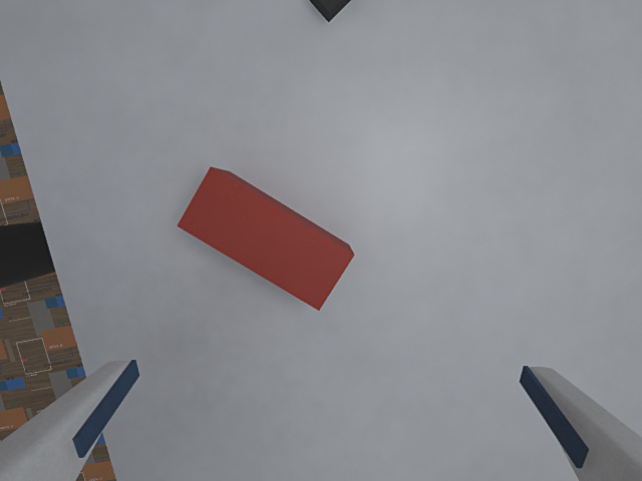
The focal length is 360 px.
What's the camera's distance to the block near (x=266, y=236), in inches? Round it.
around 11 inches
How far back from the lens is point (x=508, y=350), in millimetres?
around 348 millimetres
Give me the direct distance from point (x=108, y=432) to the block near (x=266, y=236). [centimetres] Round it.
around 27 centimetres
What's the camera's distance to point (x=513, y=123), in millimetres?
around 322 millimetres
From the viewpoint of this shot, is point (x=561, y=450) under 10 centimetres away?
no
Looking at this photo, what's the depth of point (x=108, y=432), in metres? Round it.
around 0.36 metres
